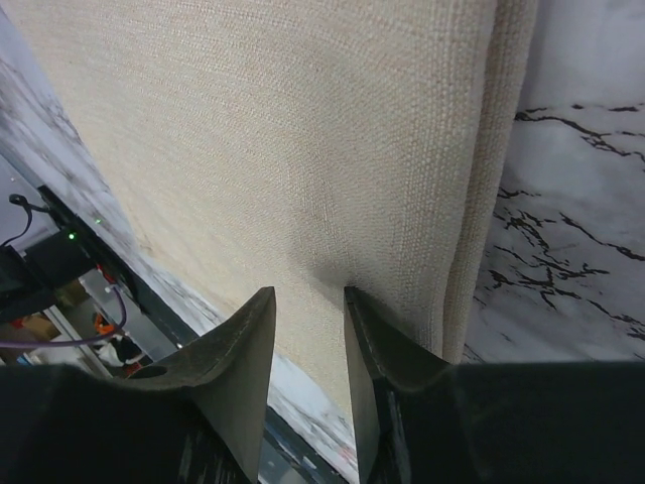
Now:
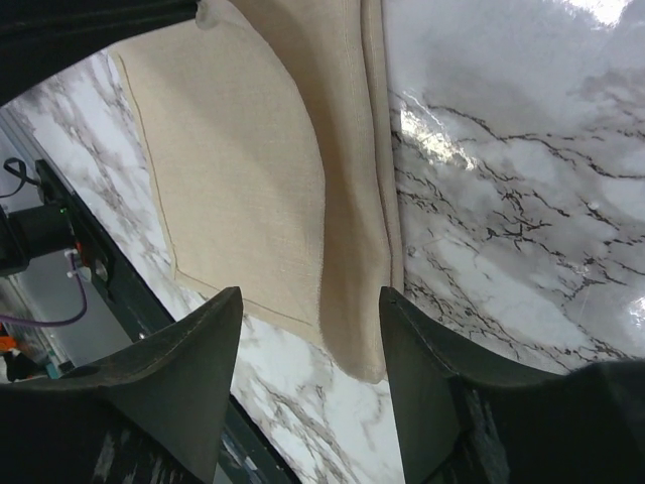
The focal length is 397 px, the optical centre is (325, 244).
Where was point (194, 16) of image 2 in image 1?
moved
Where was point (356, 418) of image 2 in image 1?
hidden
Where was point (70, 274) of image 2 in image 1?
[107, 289]
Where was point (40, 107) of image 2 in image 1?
[14, 135]
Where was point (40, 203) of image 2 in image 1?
[59, 227]
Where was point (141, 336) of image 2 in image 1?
[179, 345]
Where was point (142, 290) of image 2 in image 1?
[163, 306]
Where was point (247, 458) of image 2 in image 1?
[304, 457]
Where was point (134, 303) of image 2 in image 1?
[162, 316]
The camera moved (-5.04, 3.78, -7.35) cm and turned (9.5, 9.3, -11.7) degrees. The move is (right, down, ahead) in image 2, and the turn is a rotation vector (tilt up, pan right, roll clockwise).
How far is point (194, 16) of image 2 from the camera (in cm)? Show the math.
Same point in image 1: it moved, so can't triangulate
Depth ≈ 16.1 cm
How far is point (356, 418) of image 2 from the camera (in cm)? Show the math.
Same point in image 1: hidden, so can't triangulate
Depth ≈ 28.3 cm
